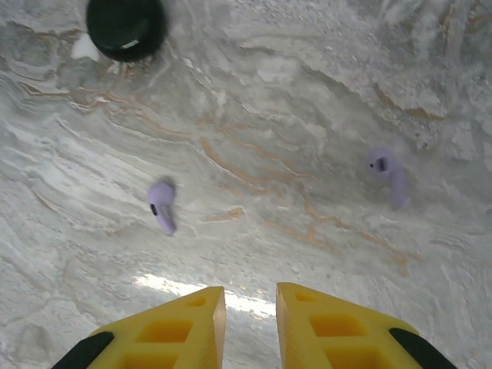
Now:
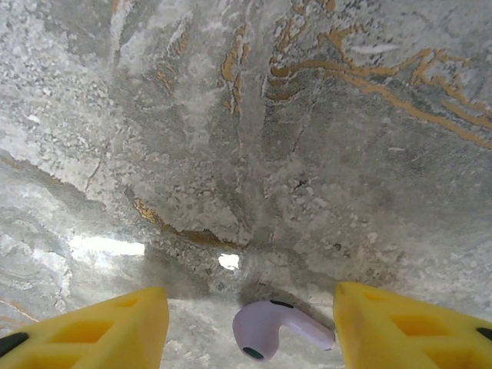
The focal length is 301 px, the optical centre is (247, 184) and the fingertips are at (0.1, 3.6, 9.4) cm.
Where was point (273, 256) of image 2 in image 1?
[461, 124]
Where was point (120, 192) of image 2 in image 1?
[370, 87]
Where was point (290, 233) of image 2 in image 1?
[473, 109]
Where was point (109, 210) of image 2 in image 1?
[362, 97]
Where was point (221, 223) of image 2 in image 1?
[430, 103]
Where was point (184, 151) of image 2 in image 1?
[413, 62]
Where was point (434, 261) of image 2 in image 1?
out of view
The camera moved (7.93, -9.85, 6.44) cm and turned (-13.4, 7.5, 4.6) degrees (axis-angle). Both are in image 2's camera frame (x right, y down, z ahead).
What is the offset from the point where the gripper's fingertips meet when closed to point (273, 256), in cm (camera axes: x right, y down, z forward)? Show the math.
Match in image 1: (461, 124)
Lens distortion: small
With the camera's turn undone = (461, 124) rotated by (13.4, -7.5, -4.6) degrees = (413, 38)
Parallax in y = 38 - 256 = -218 px
Pixels from centre = 38 - 184 = -146 px
Depth = (focal length · move down - pixels from centre · move ahead) / parallax = (301 · (-9.85) - (-146) · 6.44) / (-218) = (-2964.85 - (-940.24)) / (-218) = -2024.61 / (-218) = 9.3 cm
Right of the camera = (x - centre x) · depth / focal length = (273 - 247) · 9.3 / 301 = 0.8 cm
Down from the camera = (y - centre y) · depth / focal length = (256 - 184) · 9.3 / 301 = 2.2 cm
Offset = (right, down, depth) - fingertips = (0.8, 2.2, 9.3) - (0.1, 3.6, 9.4) = (0.7, -1.4, -0.1) cm
Would the fingertips close on that exact spot? maybe
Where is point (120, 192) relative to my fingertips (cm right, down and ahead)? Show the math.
Match in image 1: (370, 87)
Lens distortion: small
With the camera's turn undone = (370, 87) rotated by (13.4, -7.5, -4.6) degrees = (326, -1)
Parallax in x = 326 - 120 = 206 px
Pixels from centre = 326 - 247 = 79 px
Depth = (focal length · move right - pixels from centre · move ahead) / parallax = (301 · 7.93 - 79 · 6.44) / 206 = (2386.93 - 508.76) / 206 = 1878.17 / 206 = 9.1 cm
Right of the camera = (x - centre x) · depth / focal length = (120 - 247) · 9.1 / 301 = -3.8 cm
Down from the camera = (y - centre y) · depth / focal length = (192 - 184) · 9.1 / 301 = 0.2 cm
Offset = (right, down, depth) - fingertips = (-3.8, 0.2, 9.1) - (0.1, 3.6, 9.4) = (-3.9, -3.4, -0.3) cm
Would the fingertips close on that exact spot? no
